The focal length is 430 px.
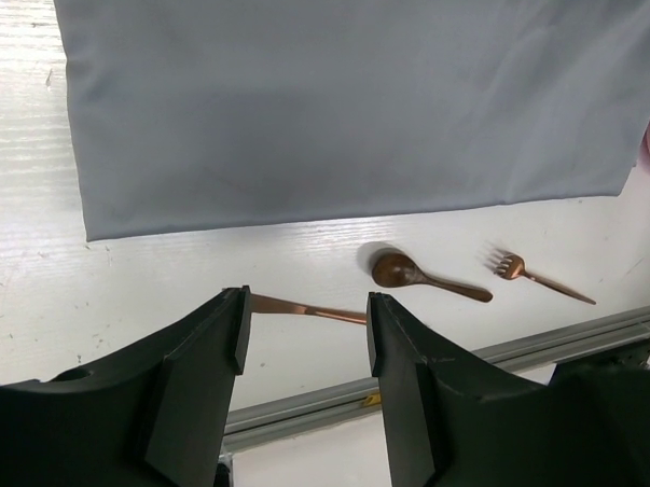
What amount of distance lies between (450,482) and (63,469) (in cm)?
5.6

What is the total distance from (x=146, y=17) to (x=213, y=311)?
0.181 m

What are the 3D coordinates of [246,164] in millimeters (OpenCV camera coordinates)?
(-50, -50, 269)

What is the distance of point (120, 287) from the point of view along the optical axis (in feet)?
0.930

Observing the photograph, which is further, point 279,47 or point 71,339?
point 71,339

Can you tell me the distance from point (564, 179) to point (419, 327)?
1.124 ft

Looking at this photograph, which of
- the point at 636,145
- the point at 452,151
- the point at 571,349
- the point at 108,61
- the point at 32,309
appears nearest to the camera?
the point at 108,61

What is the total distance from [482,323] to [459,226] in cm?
13.2

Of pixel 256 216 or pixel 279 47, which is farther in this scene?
pixel 256 216

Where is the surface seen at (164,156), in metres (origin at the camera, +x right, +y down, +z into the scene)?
(-0.094, -0.051, 0.247)

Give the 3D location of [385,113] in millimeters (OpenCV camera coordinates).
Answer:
(41, -89, 293)

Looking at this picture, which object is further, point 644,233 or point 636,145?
point 644,233

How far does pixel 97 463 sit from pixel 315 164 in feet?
0.800

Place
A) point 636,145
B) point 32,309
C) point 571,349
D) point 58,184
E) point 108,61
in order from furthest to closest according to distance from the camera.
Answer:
1. point 571,349
2. point 636,145
3. point 32,309
4. point 58,184
5. point 108,61

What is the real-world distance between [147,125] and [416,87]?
0.582ft

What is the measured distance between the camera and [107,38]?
216mm

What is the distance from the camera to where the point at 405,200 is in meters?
0.324

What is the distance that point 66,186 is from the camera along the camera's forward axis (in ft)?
0.807

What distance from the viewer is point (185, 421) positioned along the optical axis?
0.091 meters

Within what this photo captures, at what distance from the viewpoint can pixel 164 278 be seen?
0.293 meters

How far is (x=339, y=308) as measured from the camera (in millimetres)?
364

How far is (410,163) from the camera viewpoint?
0.315m

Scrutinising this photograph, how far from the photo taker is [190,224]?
264mm
